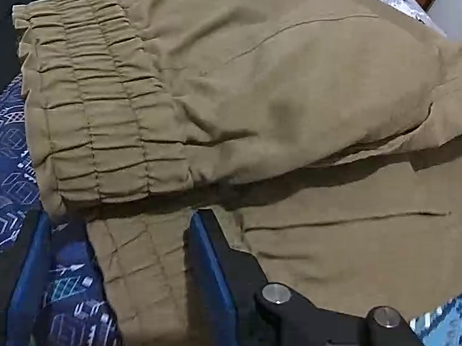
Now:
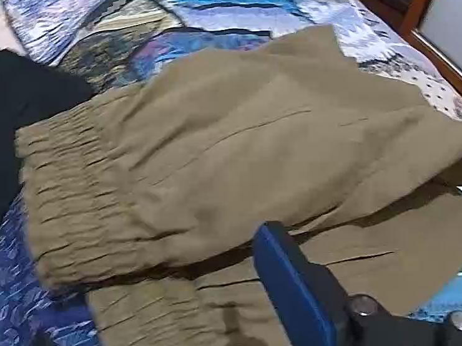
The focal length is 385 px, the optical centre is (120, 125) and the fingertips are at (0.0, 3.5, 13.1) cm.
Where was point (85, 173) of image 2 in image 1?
[109, 52]
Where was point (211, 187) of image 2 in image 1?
[284, 80]
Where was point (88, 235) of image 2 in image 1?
[117, 131]
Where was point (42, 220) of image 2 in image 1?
[48, 106]
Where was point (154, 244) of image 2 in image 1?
[210, 151]
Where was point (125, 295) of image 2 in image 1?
[143, 231]
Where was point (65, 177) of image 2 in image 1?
[82, 56]
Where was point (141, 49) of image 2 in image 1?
out of view
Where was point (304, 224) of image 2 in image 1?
[381, 144]
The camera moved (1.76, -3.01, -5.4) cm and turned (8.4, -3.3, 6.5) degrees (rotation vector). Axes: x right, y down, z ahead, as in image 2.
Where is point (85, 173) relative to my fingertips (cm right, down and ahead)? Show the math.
Match in image 1: (109, 52)
Lens distortion: small
Corrected for the turn = (109, 52) rotated by (-8.4, 3.3, -6.5) degrees = (126, 110)
Shift in y = 110 − 173 = -63 px
Pixels from centre = 110 − 125 = -15 px
Depth = (focal length × move down − pixels from centre × move ahead) ÷ shift = (385 × (-3.01) − (-15) × (-5.4)) ÷ (-63) = (-1158.85 − 81) ÷ (-63) = -1239.85 ÷ (-63) = 19.7 cm
Right of the camera = (x − centre x) × depth ÷ focal length = (85 − 120) × 19.7 ÷ 385 = -1.8 cm
Down from the camera = (y − centre y) × depth ÷ focal length = (173 − 125) × 19.7 ÷ 385 = 2.5 cm
Offset = (right, down, depth) − fingertips = (-1.8, 2.5, 19.7) − (0.0, 3.5, 13.1) = (-1.8, -1.0, 6.6) cm
Between the fingers? no
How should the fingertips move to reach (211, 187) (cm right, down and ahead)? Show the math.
Match in image 1: (284, 80)
Lens distortion: significant, but it mostly cancels in the depth
Corrected for the turn = (284, 80) rotated by (-8.4, 3.3, -6.5) degrees = (306, 116)
Shift in x = 306 − 211 = 95 px
Pixels from centre = 306 − 120 = 186 px
Depth = (focal length × move right − pixels from centre × move ahead) ÷ shift = (385 × 1.76 − 186 × (-5.4)) ÷ 95 = (677.6 − (-1004.4)) ÷ 95 = 1682 ÷ 95 = 17.7 cm
Right of the camera = (x − centre x) × depth ÷ focal length = (211 − 120) × 17.7 ÷ 385 = 4.2 cm
Down from the camera = (y − centre y) × depth ÷ focal length = (187 − 125) × 17.7 ÷ 385 = 2.9 cm
Offset = (right, down, depth) − fingertips = (4.2, 2.9, 17.7) − (0.0, 3.5, 13.1) = (4.2, -0.6, 4.6) cm
Between the fingers? no
